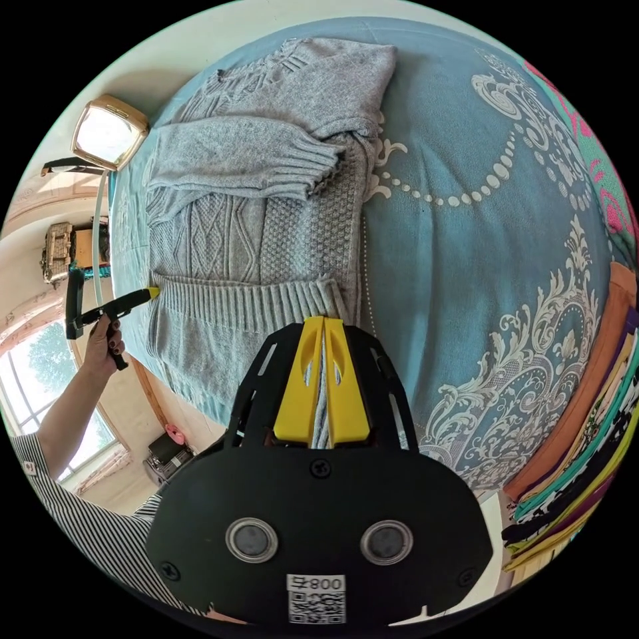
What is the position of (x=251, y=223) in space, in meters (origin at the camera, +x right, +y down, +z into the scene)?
(-0.102, -0.147, 0.236)

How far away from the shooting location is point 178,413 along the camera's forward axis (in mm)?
2594

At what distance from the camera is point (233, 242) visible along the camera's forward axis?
0.255 metres

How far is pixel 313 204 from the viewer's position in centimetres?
18.4

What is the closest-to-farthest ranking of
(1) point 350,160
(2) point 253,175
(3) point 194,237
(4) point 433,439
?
(1) point 350,160 < (2) point 253,175 < (4) point 433,439 < (3) point 194,237

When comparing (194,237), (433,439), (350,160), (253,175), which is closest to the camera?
(350,160)

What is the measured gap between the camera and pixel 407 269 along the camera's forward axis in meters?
0.196

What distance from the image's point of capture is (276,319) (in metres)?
0.252

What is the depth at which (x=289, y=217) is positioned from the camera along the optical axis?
220 mm

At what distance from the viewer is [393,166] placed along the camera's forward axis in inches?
6.49

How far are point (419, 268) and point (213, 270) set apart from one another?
0.320 m

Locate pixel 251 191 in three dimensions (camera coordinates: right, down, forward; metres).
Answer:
(-0.095, -0.179, 0.202)

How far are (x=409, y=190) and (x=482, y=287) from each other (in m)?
0.141

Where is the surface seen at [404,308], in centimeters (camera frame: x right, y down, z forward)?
(9.9, -2.0, 20.9)

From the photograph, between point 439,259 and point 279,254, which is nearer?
point 439,259

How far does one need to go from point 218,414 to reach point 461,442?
56.2 centimetres

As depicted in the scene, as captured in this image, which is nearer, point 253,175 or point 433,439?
point 253,175

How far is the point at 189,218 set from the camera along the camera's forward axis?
277 millimetres

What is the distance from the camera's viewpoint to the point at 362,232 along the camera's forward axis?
20.3 centimetres

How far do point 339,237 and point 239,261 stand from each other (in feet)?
0.533

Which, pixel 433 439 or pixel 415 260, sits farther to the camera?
pixel 433 439

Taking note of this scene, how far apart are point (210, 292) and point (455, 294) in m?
0.369

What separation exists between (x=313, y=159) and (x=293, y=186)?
0.130ft
